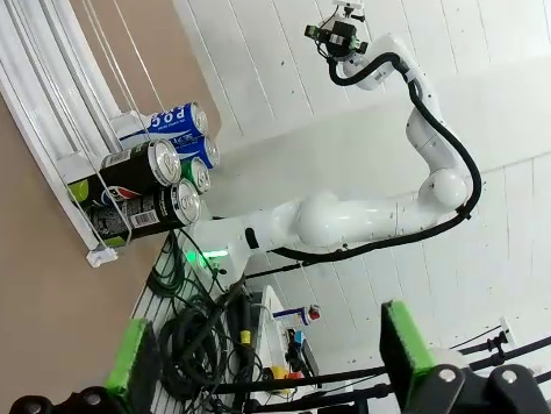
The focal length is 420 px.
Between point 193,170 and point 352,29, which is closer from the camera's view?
point 193,170

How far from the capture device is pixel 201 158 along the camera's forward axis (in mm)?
564

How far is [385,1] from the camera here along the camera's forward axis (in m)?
1.73

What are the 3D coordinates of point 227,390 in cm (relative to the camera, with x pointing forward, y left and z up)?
(85.2, 10.5, -39.9)

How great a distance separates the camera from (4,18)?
396 millimetres

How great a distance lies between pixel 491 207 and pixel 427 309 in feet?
2.69

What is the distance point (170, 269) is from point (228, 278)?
22.4 centimetres

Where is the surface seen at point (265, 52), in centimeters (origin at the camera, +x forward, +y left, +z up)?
(190.1, 4.8, 72.9)

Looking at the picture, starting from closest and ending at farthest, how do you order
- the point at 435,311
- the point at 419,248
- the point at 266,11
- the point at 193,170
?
1. the point at 193,170
2. the point at 266,11
3. the point at 419,248
4. the point at 435,311

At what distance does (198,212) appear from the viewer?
19.91 inches

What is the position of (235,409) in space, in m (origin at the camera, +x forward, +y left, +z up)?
(0.978, 0.102, -0.514)

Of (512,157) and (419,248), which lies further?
(419,248)

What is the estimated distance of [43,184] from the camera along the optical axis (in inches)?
17.53

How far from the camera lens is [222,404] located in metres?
0.94

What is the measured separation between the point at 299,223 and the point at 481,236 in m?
1.73

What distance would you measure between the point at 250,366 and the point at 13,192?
89.9 cm

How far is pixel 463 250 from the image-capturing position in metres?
2.35

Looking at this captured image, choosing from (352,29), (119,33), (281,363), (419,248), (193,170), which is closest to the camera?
(193,170)

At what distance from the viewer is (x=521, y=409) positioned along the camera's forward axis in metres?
0.08

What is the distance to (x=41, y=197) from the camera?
437mm

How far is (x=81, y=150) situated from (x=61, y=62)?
0.428 feet

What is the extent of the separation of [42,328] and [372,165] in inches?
74.99

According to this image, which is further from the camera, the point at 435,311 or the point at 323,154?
the point at 435,311
